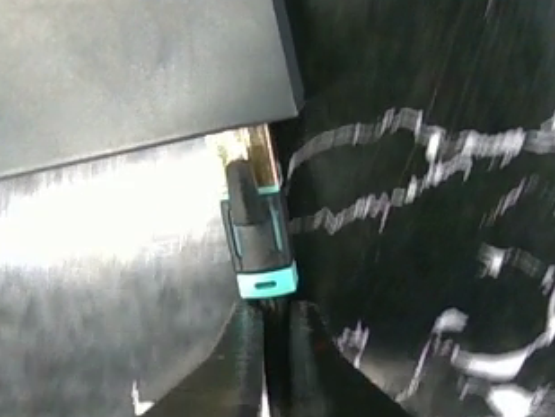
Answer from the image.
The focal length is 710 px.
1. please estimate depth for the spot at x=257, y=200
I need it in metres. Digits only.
0.13
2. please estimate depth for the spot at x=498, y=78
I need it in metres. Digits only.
0.14
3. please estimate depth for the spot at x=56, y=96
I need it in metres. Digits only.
0.12
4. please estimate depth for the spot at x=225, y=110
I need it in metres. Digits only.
0.12
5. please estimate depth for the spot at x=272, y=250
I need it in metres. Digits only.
0.13
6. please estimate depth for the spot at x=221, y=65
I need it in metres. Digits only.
0.11
